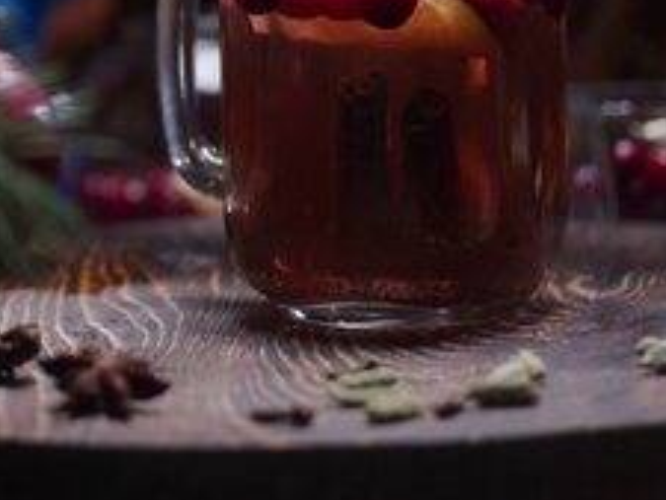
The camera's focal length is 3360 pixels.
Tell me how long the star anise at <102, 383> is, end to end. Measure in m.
My estimate is 0.026 m.
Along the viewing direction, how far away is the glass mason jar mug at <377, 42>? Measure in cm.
Close to 80.7 cm.
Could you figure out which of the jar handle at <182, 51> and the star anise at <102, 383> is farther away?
I'd go with the jar handle.
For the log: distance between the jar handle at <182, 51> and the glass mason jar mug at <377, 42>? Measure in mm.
I'd say 115 mm.
